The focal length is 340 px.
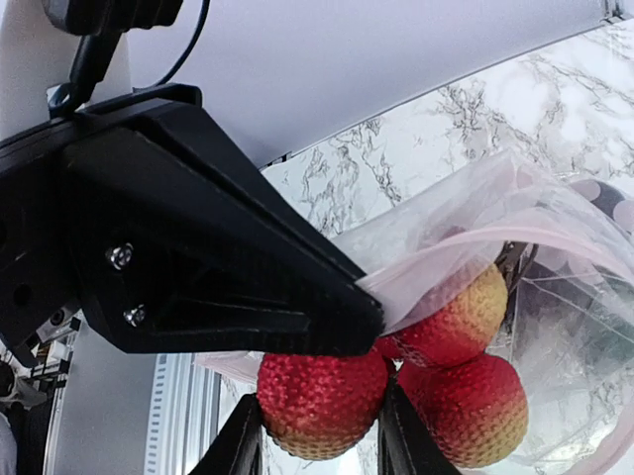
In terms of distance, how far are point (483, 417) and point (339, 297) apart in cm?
6.6

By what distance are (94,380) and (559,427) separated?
0.681m

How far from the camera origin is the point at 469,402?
0.089 meters

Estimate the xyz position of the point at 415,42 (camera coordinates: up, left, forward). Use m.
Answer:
(0.281, -0.156, 0.428)

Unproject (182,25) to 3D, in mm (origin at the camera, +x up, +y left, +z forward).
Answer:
(304, 183, 409)

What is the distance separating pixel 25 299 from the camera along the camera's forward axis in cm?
6.4

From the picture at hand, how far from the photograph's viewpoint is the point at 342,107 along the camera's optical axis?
51.7cm

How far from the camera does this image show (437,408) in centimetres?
9.4

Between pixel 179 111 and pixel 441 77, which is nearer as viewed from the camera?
pixel 179 111

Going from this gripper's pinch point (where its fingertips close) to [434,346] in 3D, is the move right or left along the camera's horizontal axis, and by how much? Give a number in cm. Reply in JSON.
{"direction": "right", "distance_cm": 3.7}

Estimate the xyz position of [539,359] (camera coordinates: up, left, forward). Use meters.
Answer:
(-0.090, -0.165, 0.195)

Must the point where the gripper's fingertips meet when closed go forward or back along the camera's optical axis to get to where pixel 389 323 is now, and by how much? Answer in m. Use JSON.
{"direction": "back", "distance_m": 0.017}

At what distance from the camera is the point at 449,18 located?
0.395 meters

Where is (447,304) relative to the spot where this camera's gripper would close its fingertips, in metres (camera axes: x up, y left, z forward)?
(0.031, -0.040, 0.001)

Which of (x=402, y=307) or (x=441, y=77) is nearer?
(x=402, y=307)

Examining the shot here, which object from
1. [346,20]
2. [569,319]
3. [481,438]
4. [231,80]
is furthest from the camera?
[231,80]

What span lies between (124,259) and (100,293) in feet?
0.051

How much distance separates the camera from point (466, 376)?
9.6cm

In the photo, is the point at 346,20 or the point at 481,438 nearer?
the point at 481,438

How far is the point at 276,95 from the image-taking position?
0.509 metres

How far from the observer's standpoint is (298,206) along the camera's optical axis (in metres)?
0.445

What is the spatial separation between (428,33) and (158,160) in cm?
48.8

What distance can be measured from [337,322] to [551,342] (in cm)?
21.5

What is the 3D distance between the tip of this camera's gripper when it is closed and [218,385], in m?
0.306

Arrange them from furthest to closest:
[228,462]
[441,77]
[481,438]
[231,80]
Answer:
[231,80] > [441,77] > [481,438] > [228,462]

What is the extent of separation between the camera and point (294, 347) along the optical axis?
80mm

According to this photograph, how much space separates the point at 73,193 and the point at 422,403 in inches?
4.56
